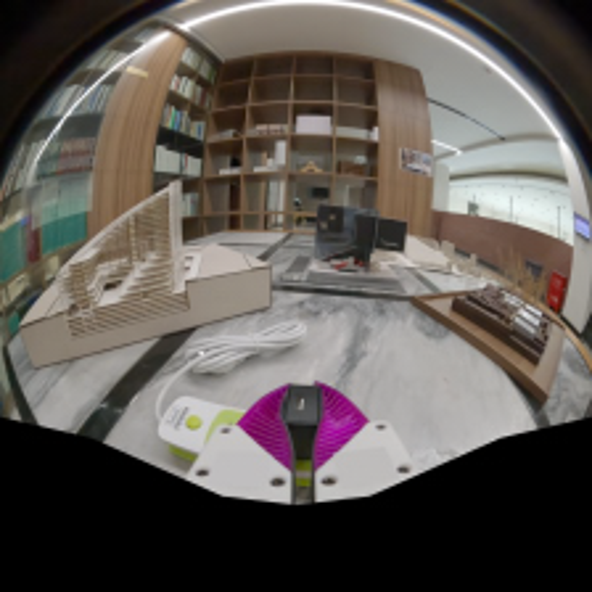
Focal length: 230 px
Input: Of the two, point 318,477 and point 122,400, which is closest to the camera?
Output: Point 318,477 is in front.
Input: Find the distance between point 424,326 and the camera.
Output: 415 mm.
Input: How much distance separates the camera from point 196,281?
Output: 358 mm, roughly.
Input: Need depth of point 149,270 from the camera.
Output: Its depth is about 302 mm.
